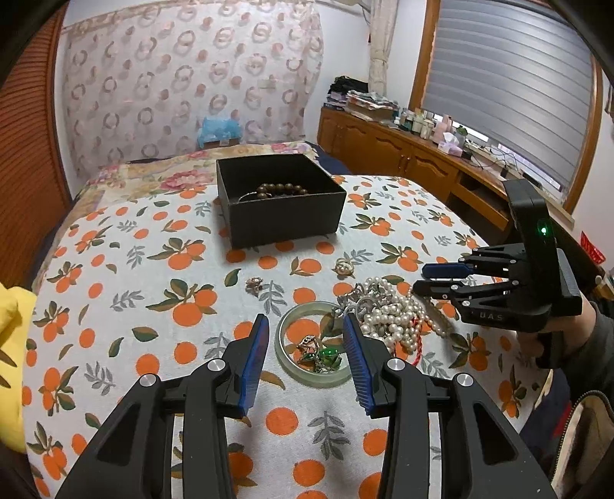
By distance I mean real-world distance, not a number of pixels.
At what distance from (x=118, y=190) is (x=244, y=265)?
42.90 inches

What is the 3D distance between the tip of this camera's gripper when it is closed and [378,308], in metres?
0.083

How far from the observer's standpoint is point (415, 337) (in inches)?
7.29

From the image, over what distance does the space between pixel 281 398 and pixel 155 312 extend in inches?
5.04

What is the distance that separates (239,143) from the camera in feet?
5.734

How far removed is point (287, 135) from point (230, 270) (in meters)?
2.151

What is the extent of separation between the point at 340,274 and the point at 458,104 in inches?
76.01

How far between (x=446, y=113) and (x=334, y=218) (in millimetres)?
1907

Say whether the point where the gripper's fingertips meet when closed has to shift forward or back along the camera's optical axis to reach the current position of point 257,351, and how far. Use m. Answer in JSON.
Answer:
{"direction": "back", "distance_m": 0.038}

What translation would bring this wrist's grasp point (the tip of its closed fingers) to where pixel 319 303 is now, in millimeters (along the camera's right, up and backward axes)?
(12, -3, -78)

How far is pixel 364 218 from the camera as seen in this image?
323 millimetres

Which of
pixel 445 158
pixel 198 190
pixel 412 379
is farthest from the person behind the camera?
pixel 445 158

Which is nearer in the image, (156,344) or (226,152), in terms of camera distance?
(156,344)

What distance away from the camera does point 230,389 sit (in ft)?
0.222

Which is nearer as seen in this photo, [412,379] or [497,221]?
[412,379]

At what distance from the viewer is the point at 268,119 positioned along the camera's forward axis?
6.049 feet

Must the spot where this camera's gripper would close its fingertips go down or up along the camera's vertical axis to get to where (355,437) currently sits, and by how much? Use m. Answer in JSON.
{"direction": "down", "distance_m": 0.085}

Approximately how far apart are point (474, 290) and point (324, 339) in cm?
13.9

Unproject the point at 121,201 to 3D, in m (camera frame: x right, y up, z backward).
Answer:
(-0.812, 0.261, -0.775)

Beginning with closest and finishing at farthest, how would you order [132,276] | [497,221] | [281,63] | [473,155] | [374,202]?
[132,276]
[374,202]
[497,221]
[473,155]
[281,63]

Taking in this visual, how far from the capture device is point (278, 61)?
148.0cm

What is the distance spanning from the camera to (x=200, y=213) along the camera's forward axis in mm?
282

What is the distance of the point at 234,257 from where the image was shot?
0.234 meters

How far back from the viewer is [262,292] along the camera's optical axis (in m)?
0.209

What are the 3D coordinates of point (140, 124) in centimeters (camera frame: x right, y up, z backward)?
(-135.6, 111.5, -131.9)

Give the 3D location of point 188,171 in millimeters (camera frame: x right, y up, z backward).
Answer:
(-602, 459, -1038)

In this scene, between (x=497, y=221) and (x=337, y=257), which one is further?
(x=497, y=221)
